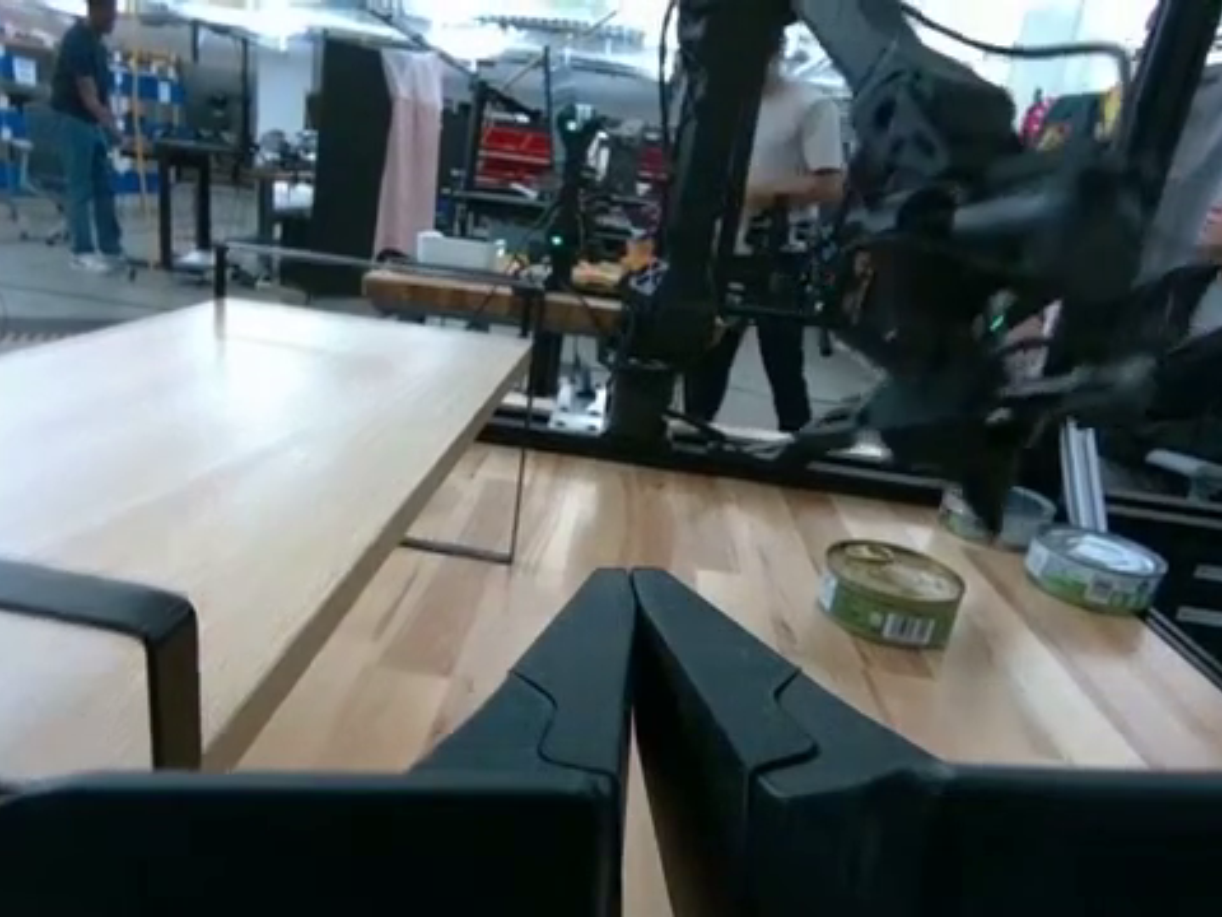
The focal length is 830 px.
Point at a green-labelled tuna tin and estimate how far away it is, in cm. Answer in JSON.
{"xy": [892, 594], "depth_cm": 49.4}
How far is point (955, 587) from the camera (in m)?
0.51
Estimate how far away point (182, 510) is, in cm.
23.5
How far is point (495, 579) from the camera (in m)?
0.52
